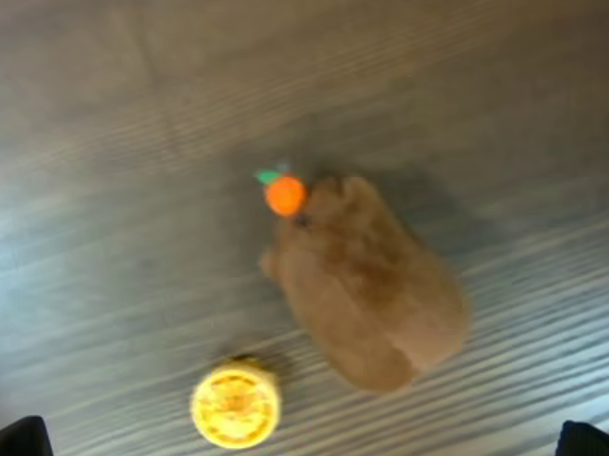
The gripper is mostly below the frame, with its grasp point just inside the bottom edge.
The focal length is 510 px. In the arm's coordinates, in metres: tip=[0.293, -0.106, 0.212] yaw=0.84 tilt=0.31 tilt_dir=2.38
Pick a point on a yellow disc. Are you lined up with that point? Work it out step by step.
Yellow disc: pixel (237, 397)
Going straight down, the gripper lands at: (306, 295)
Gap right in the image: about -0.041 m
Gap up in the image: about -0.071 m
Image right, in the arm's axes = (cos(yaw), sin(yaw)) = (cos(0.84), sin(0.84)) = (0.667, 0.745)
Image up, in the arm's axes = (-sin(yaw), cos(yaw)) = (-0.745, 0.667)
Move = gap right * image right + gap up * image up = -0.041 * (0.667, 0.745) + (-0.071) * (-0.745, 0.667) = (0.026, -0.078) m
Target = tip + move = (0.293, -0.106) + (0.026, -0.078) = (0.319, -0.184) m
Distance to move = sqrt(0.026^2 + (-0.078)^2) = 0.082 m
Lined up (within 0.02 m)? 0.082 >= 0.02, so no
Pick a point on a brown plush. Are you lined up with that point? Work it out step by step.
Brown plush: pixel (371, 290)
Going straight down, the gripper lands at: (306, 295)
Gap right in the image: about 0.029 m
Gap up in the image: about 0.005 m
Image right, in the arm's axes = (cos(yaw), sin(yaw)) = (cos(0.84), sin(0.84)) = (0.667, 0.745)
Image up, in the arm's axes = (-sin(yaw), cos(yaw)) = (-0.745, 0.667)
Move = gap right * image right + gap up * image up = 0.029 * (0.667, 0.745) + 0.005 * (-0.745, 0.667) = (0.016, 0.025) m
Target = tip + move = (0.293, -0.106) + (0.016, 0.025) = (0.309, -0.081) m
Distance to move = sqrt(0.016^2 + 0.025^2) = 0.030 m
Lined up (within 0.02 m)? 0.030 >= 0.02, so no
